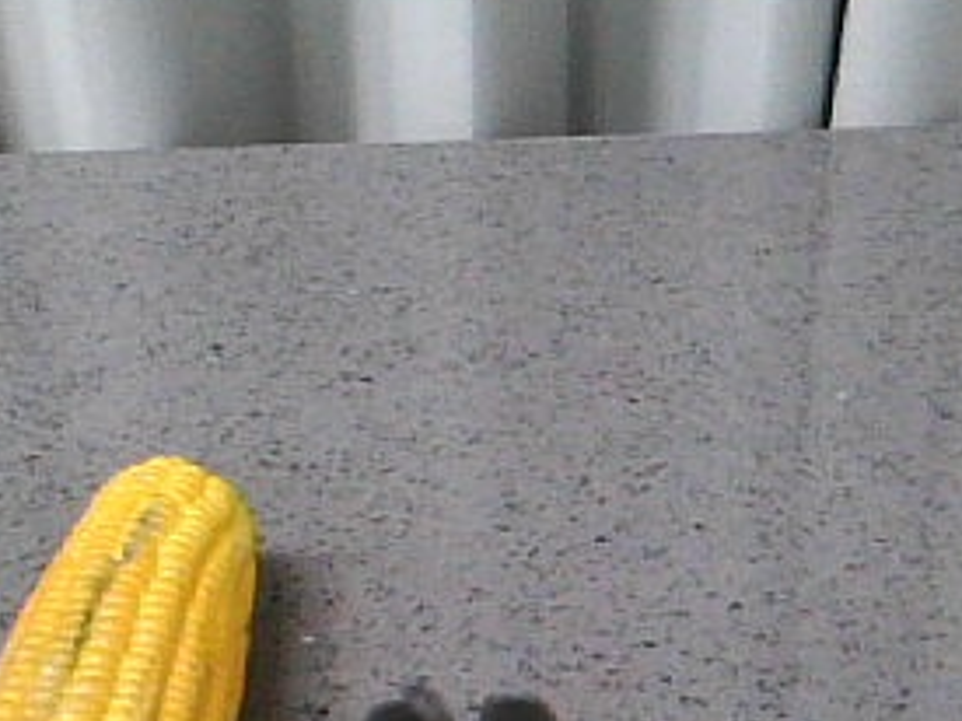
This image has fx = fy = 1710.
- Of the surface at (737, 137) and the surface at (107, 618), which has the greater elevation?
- the surface at (107, 618)
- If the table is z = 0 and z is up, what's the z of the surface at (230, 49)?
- approx. 0.025 meters
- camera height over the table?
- approx. 0.270 meters
